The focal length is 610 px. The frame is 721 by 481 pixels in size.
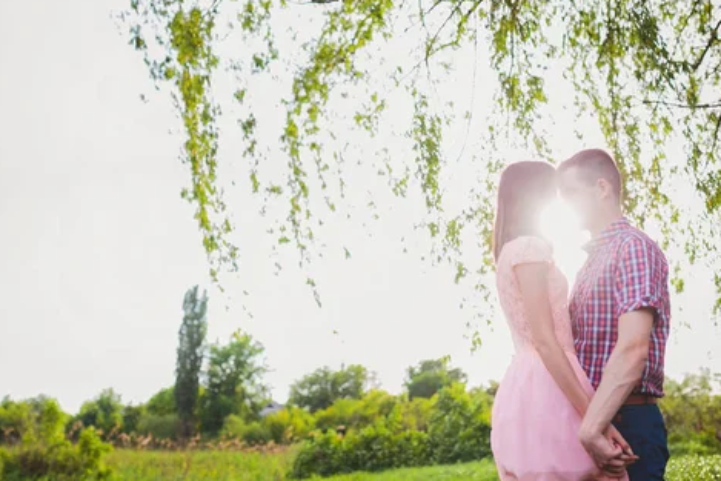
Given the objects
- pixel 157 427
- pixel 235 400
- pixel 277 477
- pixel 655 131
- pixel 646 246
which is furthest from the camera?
pixel 235 400

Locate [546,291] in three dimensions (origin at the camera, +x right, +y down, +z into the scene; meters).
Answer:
(0.64, 0.18, 2.16)

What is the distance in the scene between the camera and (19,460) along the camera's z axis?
481 inches

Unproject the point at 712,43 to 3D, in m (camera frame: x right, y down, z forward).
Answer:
(2.85, -1.60, 5.03)

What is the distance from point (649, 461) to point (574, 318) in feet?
1.72

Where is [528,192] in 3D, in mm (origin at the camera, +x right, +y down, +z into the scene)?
(625, -179, 2309)

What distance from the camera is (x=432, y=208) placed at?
16.6ft

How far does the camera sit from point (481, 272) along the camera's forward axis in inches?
211

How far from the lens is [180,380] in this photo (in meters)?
34.6

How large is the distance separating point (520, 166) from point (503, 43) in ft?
8.47

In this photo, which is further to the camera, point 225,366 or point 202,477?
point 225,366

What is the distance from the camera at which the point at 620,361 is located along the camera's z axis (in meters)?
2.03

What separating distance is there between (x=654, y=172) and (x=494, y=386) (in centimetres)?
1554

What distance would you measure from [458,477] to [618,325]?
25.4 feet

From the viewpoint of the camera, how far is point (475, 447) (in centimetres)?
1299

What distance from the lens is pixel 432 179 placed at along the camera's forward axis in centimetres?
495

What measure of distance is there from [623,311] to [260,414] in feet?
140

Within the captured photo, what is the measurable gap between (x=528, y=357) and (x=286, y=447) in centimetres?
1553

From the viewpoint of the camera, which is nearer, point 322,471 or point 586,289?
point 586,289

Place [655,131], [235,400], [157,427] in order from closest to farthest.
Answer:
[655,131], [157,427], [235,400]

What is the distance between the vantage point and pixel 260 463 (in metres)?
13.5

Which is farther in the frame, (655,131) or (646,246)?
(655,131)

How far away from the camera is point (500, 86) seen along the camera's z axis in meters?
4.85
